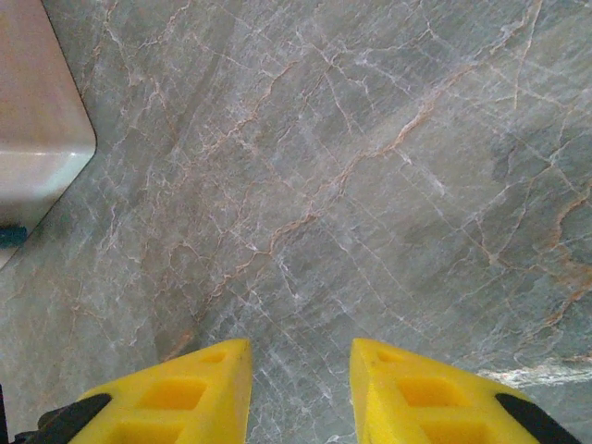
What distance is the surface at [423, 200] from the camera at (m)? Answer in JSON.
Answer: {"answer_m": 0.130}
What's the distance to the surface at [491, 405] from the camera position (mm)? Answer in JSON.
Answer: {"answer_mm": 60}
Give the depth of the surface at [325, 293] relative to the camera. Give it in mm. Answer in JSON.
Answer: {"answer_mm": 157}
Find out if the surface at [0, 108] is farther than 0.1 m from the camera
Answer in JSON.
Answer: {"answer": true}
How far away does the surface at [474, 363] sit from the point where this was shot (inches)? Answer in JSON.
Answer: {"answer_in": 5.0}
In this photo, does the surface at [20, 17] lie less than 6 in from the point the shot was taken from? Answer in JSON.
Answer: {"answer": false}
